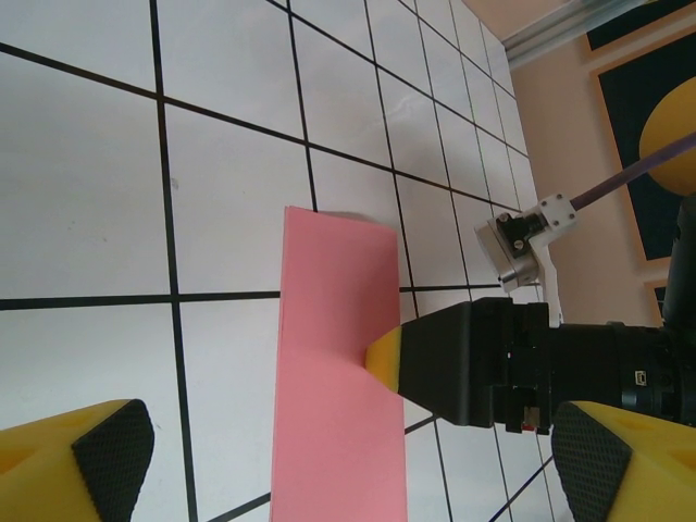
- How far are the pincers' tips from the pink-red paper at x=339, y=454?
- 174 mm
